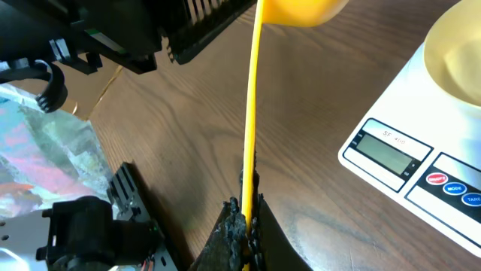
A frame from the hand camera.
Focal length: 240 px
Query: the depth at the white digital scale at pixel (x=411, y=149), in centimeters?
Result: 24.3
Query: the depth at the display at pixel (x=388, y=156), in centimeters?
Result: 25.4
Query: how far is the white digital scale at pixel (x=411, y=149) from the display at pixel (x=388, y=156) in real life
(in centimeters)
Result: 2.2
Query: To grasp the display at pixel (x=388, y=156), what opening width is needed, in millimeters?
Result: 21
